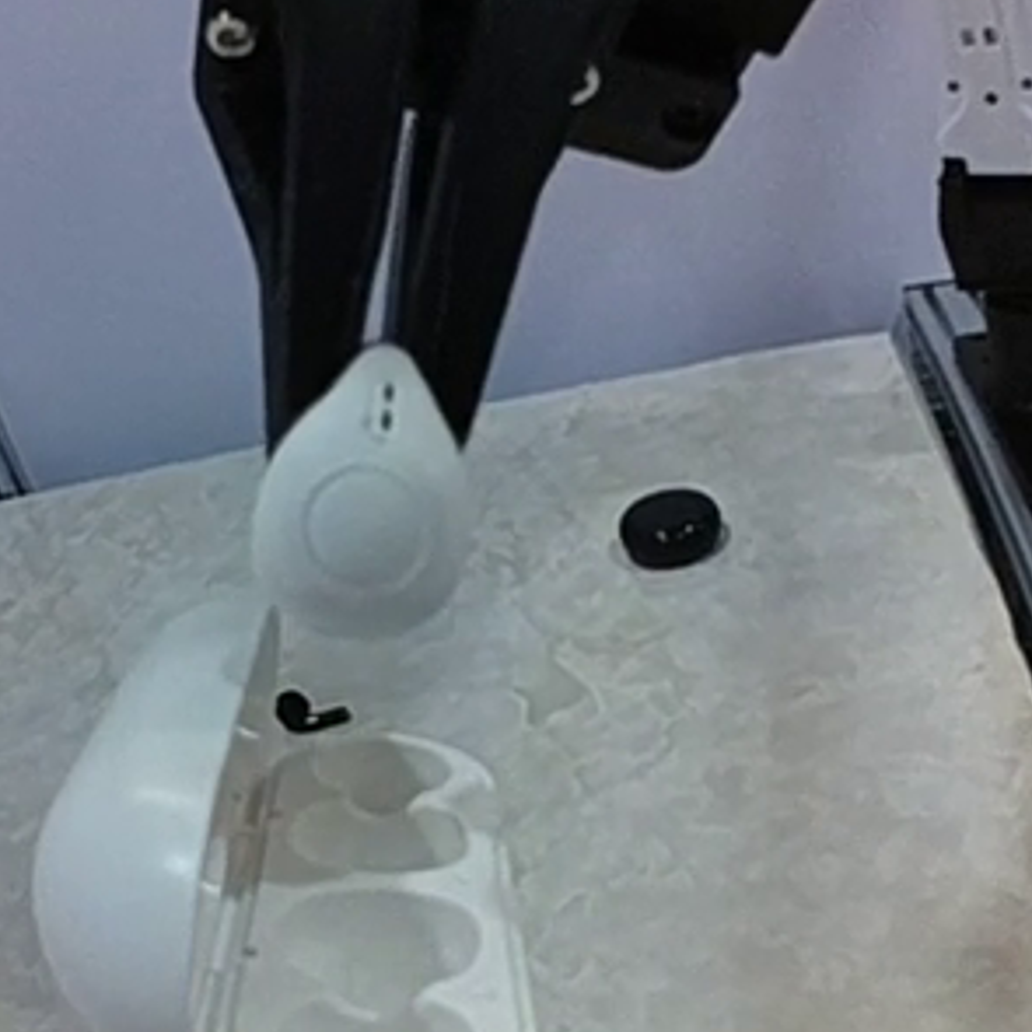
> Find the distance between the white charging case located at (278,911) and the white earbud located at (362,516).
Roughly 3.4 centimetres.
> Can you estimate how wide the white earbud located at (362,516) actually is?
Roughly 1.5 centimetres.
> What's the range from the camera to the white charging case located at (278,911)?
Roughly 9.3 centimetres.
